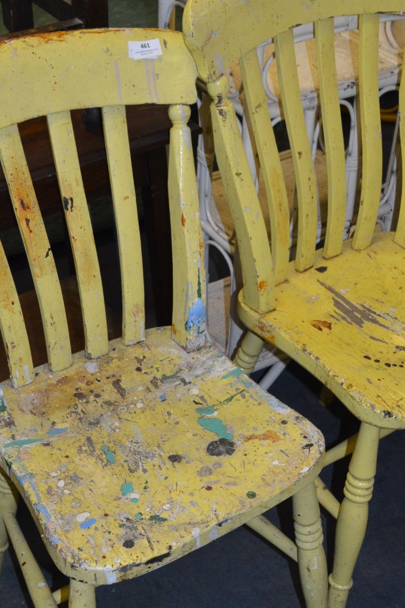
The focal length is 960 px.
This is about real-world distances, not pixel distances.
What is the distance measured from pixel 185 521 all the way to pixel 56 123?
0.54 meters

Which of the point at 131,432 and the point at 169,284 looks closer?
the point at 131,432

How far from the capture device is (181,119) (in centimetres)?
134

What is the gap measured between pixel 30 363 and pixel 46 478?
0.20 metres

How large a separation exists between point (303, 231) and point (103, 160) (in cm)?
34

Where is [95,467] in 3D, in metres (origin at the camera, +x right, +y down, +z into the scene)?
(-0.14, 0.22, 1.27)

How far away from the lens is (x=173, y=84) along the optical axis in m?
1.30

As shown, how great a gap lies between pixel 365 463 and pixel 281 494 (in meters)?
0.23

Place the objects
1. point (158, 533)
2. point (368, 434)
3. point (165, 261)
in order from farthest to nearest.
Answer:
1. point (165, 261)
2. point (368, 434)
3. point (158, 533)

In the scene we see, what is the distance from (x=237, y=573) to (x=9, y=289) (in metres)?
0.74

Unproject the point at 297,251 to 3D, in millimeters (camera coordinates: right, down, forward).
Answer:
(155, -85, 1588)

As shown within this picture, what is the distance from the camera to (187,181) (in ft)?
4.43

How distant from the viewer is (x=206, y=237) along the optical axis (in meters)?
1.90

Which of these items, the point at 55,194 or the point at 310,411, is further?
the point at 310,411

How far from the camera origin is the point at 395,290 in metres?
1.58

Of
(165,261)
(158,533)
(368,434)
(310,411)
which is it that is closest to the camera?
(158,533)

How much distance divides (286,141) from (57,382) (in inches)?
49.4

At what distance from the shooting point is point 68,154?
4.21 ft

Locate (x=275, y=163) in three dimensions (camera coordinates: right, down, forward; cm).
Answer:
(11, -21, 144)

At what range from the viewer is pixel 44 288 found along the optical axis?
1.34 metres

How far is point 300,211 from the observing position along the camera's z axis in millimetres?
1535

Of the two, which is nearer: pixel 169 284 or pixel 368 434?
pixel 368 434

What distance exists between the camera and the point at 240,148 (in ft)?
4.52
